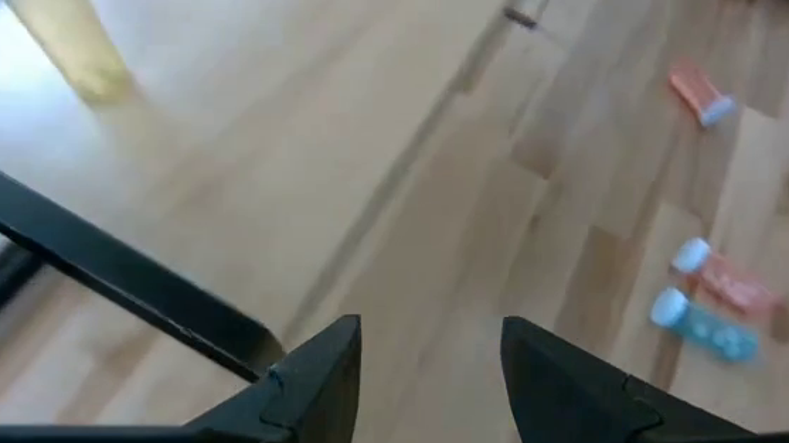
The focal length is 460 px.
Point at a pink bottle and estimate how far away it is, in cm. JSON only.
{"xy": [740, 289], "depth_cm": 33.5}
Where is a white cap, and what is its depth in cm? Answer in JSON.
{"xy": [696, 249], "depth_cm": 32.9}
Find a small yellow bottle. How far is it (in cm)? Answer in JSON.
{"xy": [65, 41], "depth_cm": 16.9}
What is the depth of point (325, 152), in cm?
18.3
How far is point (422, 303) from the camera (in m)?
0.314
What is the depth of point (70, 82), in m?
0.183
